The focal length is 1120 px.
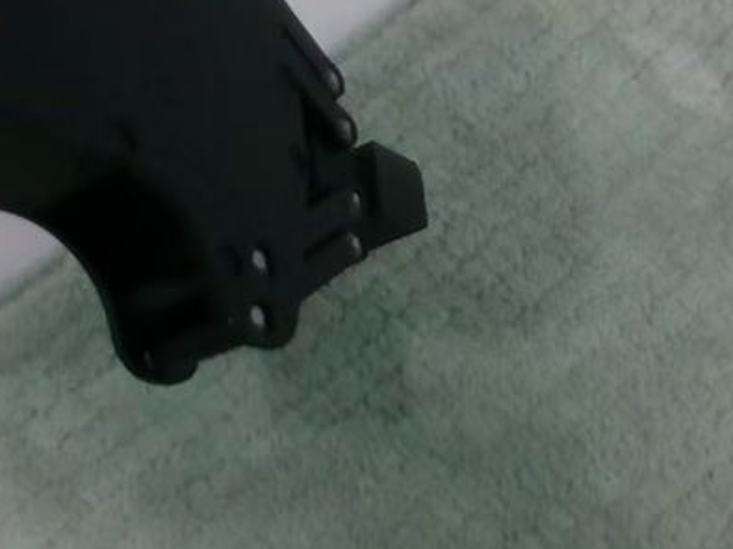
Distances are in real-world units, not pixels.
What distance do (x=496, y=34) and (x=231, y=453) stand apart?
13.1 cm

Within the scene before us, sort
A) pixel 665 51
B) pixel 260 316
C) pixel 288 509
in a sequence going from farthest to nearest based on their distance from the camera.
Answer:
1. pixel 665 51
2. pixel 288 509
3. pixel 260 316

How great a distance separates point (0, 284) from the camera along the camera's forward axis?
0.26 m

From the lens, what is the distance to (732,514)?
24.2cm

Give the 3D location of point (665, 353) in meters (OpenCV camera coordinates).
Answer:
(0.069, 0.018, 0.259)

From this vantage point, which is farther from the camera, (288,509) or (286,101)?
(288,509)

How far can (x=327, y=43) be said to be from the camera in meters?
0.30

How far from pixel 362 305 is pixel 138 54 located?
119mm

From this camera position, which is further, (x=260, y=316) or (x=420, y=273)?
(x=420, y=273)

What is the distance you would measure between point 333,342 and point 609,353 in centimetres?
6.4

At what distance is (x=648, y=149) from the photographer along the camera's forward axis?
0.931ft

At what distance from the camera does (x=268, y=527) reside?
0.24 m

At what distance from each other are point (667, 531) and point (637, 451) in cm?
1.8

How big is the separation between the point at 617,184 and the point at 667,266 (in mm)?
24

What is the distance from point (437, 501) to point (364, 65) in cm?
11.6

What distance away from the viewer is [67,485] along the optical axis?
0.24m

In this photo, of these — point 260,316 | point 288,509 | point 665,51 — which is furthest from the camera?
point 665,51

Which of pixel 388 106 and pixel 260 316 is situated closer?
pixel 260 316

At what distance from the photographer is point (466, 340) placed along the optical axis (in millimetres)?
259

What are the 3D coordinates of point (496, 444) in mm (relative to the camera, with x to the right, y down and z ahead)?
(29, 38, 248)

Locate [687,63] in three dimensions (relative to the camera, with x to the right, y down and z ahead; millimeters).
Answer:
(83, -54, 296)

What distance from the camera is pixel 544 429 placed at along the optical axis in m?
0.25

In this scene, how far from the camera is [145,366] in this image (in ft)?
0.55
